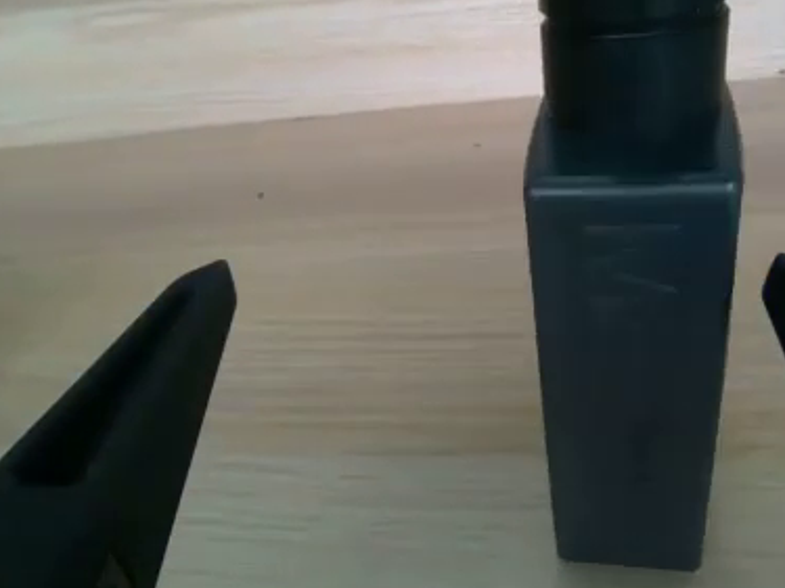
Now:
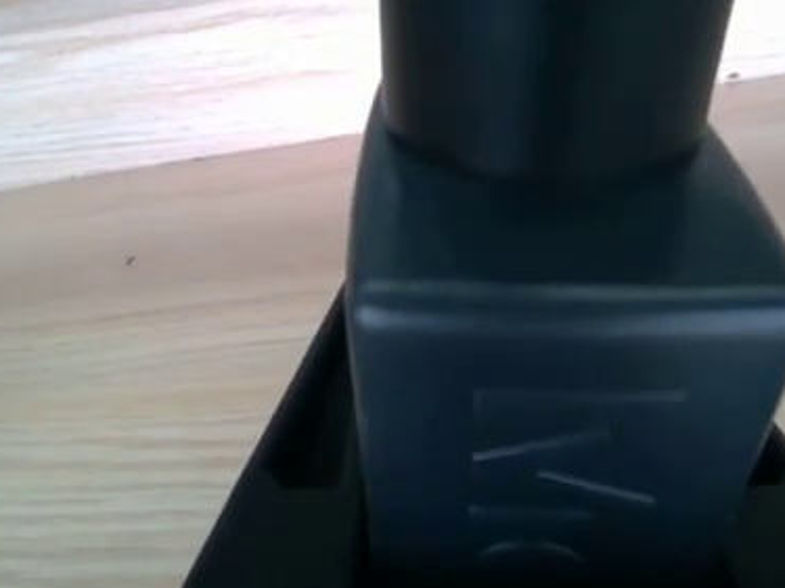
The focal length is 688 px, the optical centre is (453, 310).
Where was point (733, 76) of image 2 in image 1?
[783, 72]
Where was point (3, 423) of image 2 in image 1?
hidden
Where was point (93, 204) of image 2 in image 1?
[212, 150]
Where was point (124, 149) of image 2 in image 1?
[237, 106]
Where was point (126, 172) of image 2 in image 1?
[237, 126]
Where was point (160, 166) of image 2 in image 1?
[267, 122]
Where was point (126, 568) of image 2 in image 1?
[317, 400]
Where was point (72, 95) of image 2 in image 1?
[196, 55]
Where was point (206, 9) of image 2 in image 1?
out of view
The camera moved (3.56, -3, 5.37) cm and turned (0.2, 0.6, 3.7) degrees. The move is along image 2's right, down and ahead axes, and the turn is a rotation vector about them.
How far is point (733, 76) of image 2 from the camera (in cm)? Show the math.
Match in image 1: (783, 72)
Lens distortion: small
With the camera's turn undone = (783, 72) rotated by (-0.2, -0.6, -3.7) degrees = (758, 55)
Parallax in x = 758 - 733 = 25 px
Pixels from centre = 758 - 453 = 305 px
Depth = (focal length * move right - pixels from centre * move ahead) / parallax = (688 * 3.56 - 305 * 5.37) / 25 = (2449.28 - 1637.85) / 25 = 811.43 / 25 = 32.5 cm
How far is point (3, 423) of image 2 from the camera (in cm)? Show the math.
Match in image 1: hidden, so can't triangulate
Depth ≈ 22.7 cm
